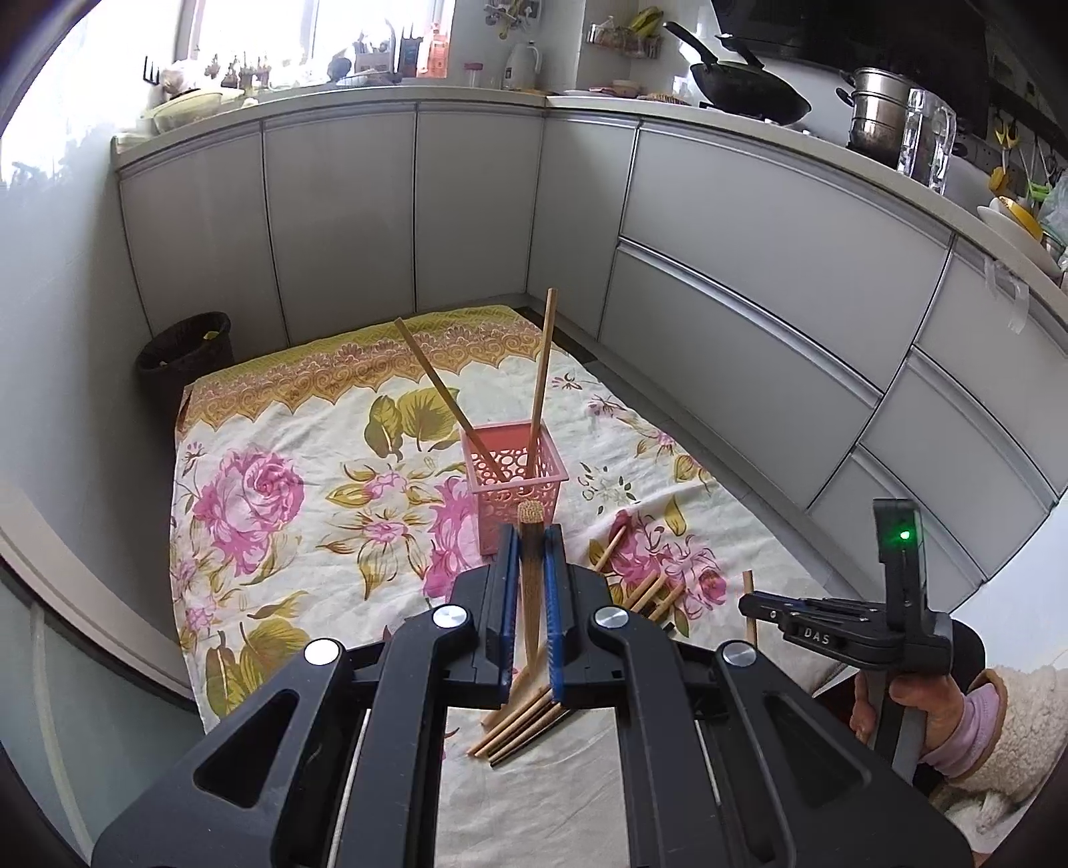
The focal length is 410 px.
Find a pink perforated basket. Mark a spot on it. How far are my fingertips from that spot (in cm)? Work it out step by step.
Where the fingertips would meet: pixel (533, 544), depth ≈ 13.1 cm
Pink perforated basket: pixel (498, 499), depth ≈ 32.7 cm
Ahead = object depth − fingertip depth = 32.7 − 13.1 = 19.6 cm
Right of the fingertips ≈ -2.8 cm
Down from the fingertips ≈ 1.5 cm
Straight-line distance = √(ahead² + right² + down²) = √(19.6² + (-2.8)² + 1.5²) = 19.9 cm
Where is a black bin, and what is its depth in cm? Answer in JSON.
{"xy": [187, 362], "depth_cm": 59.7}
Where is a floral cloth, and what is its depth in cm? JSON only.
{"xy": [324, 511], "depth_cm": 38.7}
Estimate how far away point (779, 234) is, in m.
0.610
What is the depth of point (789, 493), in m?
0.778
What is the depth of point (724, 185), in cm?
66.1
